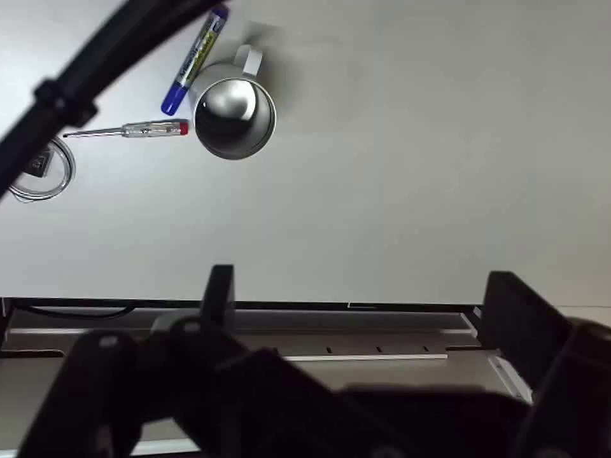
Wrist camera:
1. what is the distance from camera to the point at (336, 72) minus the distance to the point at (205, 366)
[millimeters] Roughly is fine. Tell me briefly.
Around 476 mm deeper.
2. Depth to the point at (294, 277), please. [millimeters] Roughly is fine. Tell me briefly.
Around 696 mm.
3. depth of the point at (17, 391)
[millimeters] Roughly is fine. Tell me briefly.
Looks like 584 mm.
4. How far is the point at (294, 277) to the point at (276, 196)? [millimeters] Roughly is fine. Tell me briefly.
Estimated: 137 mm.
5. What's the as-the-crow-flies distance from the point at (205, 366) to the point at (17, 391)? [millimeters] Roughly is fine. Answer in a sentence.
I get 629 mm.
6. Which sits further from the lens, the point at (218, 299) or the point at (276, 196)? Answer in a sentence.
The point at (276, 196) is further.
